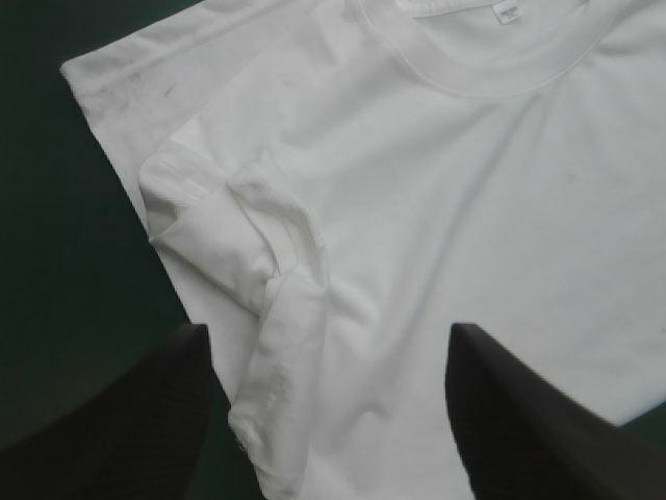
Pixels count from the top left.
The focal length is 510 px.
From where the picture was taken, the T-shirt at (468, 208) is about 0.312 m away.
From where the picture was taken, the rumpled folded sleeve at (246, 245) is about 0.283 m away.
From where the picture was taken, the spot at pixel (633, 295) is about 0.316 m away.
From where the picture was taken, the spot at pixel (348, 307) is about 0.301 m away.
From where the picture was taken, the spot at pixel (307, 469) is about 0.291 m away.
From where the picture was taken, the spot at pixel (546, 43) is about 0.323 m away.
In camera coordinates, the spot at pixel (590, 482) has a depth of 0.061 m.
